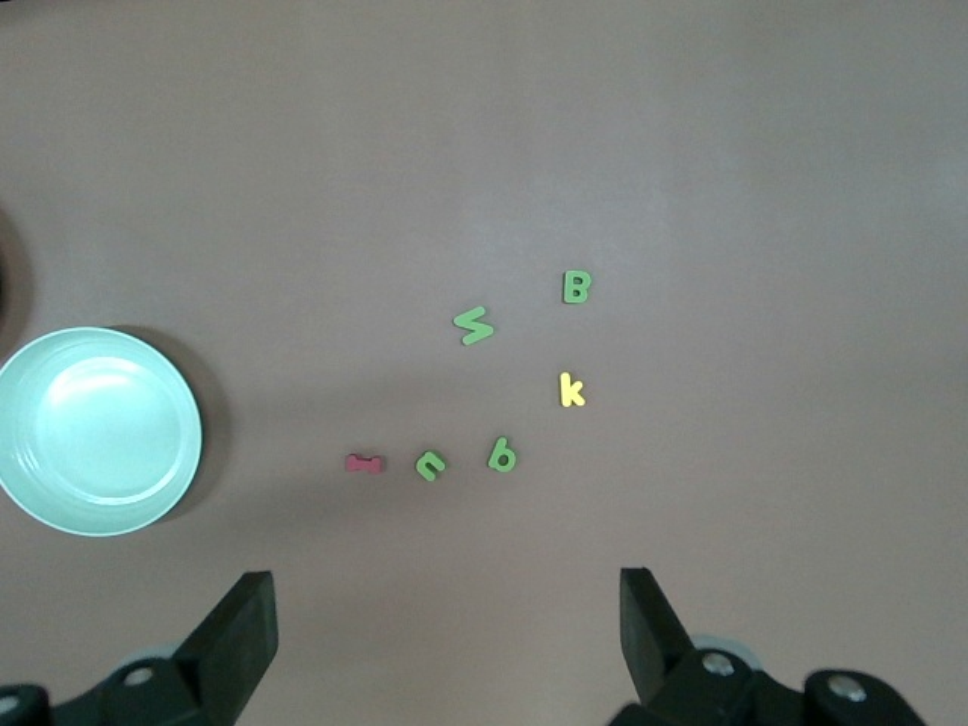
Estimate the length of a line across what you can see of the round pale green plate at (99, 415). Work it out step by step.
Physical span ≈ 19.7 cm
Edges: (101, 328), (101, 536)
Span in the image = 536 - 328 = 208 px
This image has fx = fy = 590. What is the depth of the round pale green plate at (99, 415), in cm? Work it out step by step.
Depth = focal length * physical span / span in the image = 590 * 19.7 / 208 = 55.9 cm
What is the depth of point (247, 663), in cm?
13.1
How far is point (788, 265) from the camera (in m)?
0.57
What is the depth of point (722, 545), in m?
0.60
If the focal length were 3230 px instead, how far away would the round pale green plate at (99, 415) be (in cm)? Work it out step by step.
Depth = focal length * physical span / span in the image = 3230 * 19.7 / 208 = 305.9 cm
